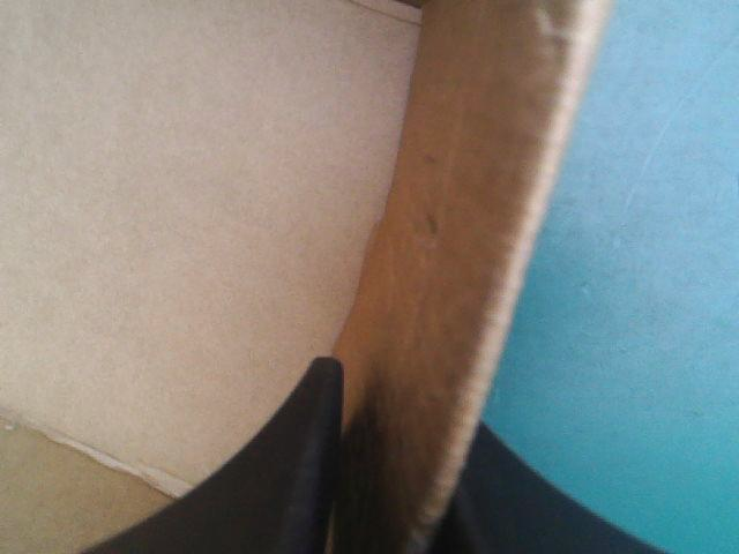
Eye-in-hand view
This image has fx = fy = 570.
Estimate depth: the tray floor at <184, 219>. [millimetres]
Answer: About 172 millimetres from the camera.
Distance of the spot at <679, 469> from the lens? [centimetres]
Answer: The camera is 16.9 centimetres from the spot at <679, 469>.
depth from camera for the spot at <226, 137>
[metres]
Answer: Maybe 0.164 metres.
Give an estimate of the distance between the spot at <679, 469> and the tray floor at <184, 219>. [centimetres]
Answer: ~16.4 centimetres
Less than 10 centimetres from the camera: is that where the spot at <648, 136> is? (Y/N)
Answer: N
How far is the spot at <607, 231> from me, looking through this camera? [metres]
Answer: Looks like 0.159 metres.
